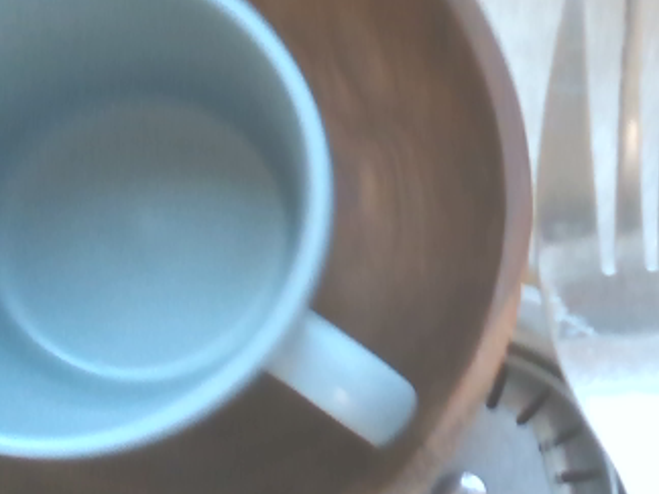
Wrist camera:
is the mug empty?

Yes, looks empty

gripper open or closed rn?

Can't tell, no gripper clearly in view

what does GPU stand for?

Graphics processing unit

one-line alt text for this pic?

Blurry close-up from above of dishes and a metal utensil by what looks like a sink drain.

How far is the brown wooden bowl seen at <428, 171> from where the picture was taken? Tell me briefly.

The camera is 0.278 m from the brown wooden bowl seen at <428, 171>.

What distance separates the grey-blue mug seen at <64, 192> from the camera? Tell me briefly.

I'd say 0.273 m.

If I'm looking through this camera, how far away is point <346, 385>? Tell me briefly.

0.217 m.

